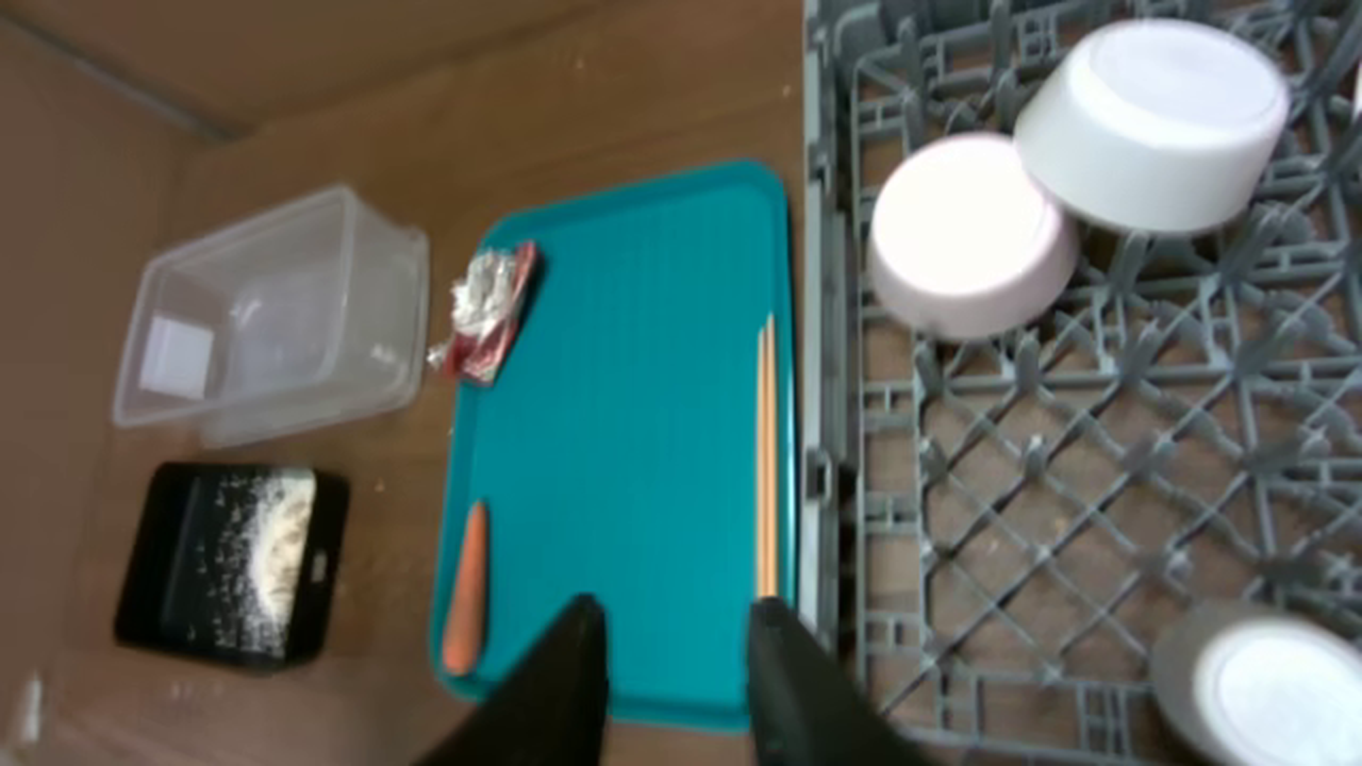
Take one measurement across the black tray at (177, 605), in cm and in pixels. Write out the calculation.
Real size ≈ 19.3 cm
Opposite edges: (213, 662), (252, 466)
Size in the image = √((252 − 213)² + (662 − 466)²) = 200 px
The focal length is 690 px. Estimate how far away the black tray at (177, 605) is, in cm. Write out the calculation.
Depth = focal length × real size / size in the image = 690 × 19.3 / 200 = 66.6 cm
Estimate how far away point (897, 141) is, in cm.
49.5
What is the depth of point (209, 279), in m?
0.767
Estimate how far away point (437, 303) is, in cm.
67.5
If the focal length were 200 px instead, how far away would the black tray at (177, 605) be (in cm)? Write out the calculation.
Depth = focal length × real size / size in the image = 200 × 19.3 / 200 = 19.3 cm
